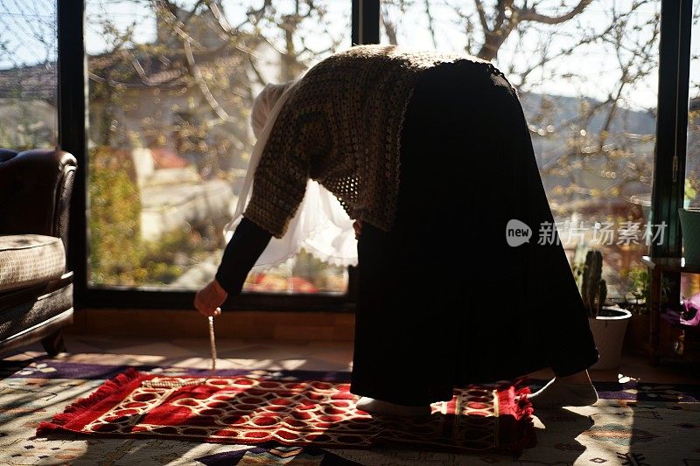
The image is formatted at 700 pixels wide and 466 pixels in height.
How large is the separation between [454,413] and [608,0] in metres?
1.99

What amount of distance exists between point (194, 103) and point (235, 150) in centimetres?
28

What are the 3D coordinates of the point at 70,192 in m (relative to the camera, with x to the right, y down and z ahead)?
(-1.07, -0.15, 3.04)

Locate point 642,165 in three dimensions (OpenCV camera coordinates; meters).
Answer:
(1.25, -0.29, 3.37)

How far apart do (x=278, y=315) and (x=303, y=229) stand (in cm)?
102

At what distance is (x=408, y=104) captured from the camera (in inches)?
80.4

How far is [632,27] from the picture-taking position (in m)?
3.34

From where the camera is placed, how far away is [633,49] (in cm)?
334

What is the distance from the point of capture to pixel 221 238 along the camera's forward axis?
3570 millimetres

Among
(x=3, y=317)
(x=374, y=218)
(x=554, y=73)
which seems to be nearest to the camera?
(x=374, y=218)

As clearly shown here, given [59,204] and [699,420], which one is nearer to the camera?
[699,420]

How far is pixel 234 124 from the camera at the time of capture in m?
3.55

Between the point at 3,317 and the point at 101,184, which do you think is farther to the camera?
the point at 101,184

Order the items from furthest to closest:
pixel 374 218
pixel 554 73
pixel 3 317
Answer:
1. pixel 554 73
2. pixel 3 317
3. pixel 374 218

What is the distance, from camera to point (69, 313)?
10.1 feet

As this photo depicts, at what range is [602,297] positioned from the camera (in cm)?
301

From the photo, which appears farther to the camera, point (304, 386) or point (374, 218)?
point (304, 386)

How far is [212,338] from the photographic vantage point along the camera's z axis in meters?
2.45

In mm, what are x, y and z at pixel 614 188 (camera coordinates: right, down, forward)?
(1134, -191, 3387)

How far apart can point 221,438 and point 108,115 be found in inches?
78.0

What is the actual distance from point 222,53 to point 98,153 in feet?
2.39

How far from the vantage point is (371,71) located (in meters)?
2.11

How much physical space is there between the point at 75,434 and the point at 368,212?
994mm
